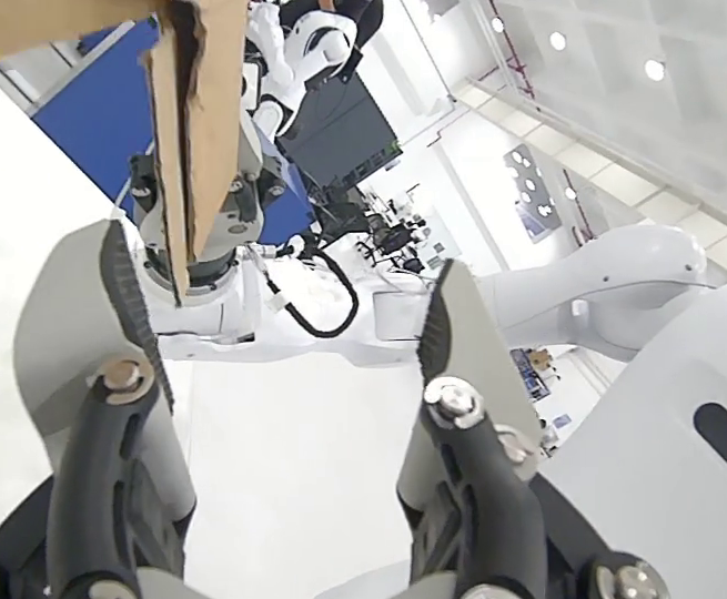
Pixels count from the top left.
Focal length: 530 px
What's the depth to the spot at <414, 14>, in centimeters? 675.7
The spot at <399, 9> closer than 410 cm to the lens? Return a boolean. False
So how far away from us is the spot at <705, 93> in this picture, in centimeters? 546.0
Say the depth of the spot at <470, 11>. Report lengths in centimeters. 689.0
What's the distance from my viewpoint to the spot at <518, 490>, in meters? 0.080
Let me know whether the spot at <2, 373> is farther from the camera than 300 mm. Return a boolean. True
